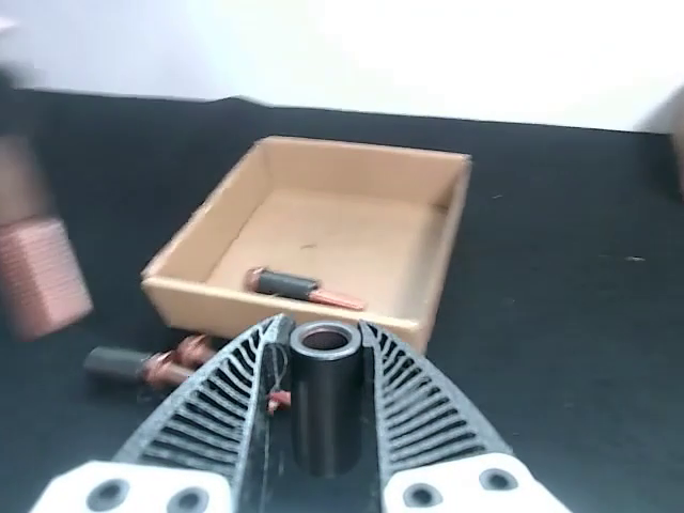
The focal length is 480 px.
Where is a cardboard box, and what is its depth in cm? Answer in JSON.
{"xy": [359, 218], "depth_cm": 35.6}
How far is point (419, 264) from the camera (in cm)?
31.6
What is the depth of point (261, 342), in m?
0.115
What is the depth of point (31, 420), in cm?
25.3
